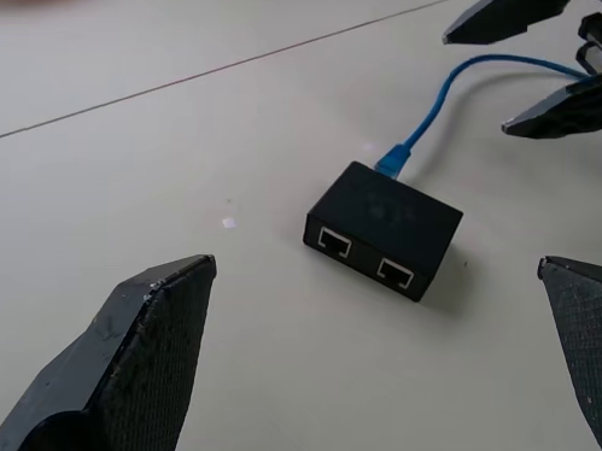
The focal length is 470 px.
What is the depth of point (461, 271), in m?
0.221
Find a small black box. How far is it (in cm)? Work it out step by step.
Position in the image: (375, 224)
Edges: (321, 198), (442, 258)
Span in the image = √((442 − 321)² + (258 − 198)²) = 135 px
Physical span ≈ 5.9 cm
Distance from the camera = focal length × physical span ÷ span in the image = 470 × 5.9 ÷ 135 = 20.5 cm
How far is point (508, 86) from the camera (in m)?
0.323
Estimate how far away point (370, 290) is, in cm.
21.2
